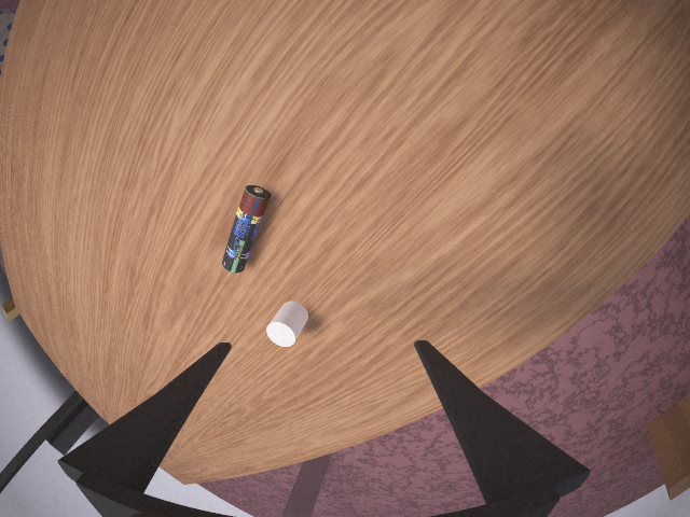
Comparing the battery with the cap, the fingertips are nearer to the cap.
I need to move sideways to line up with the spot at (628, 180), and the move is 7.8 inches to the right.
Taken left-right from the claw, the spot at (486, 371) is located 5.1 inches to the right.
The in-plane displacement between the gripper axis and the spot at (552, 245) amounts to 5.8 inches to the right and 1.7 inches up.
